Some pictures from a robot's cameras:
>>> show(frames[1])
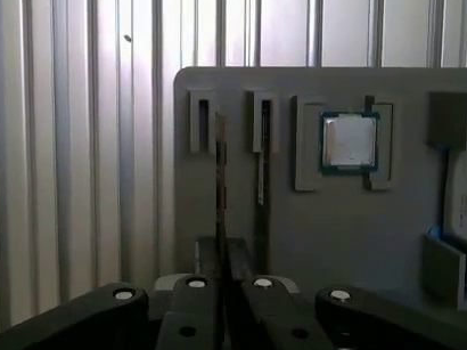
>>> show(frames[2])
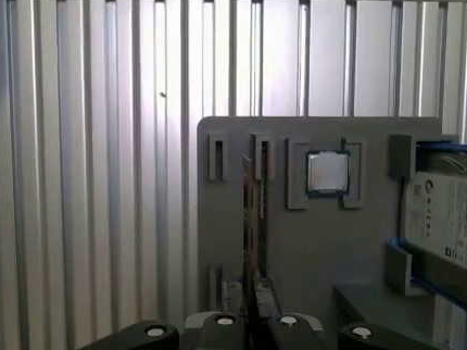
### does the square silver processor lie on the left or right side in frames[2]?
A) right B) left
A

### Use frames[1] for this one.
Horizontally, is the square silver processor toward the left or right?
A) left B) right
B

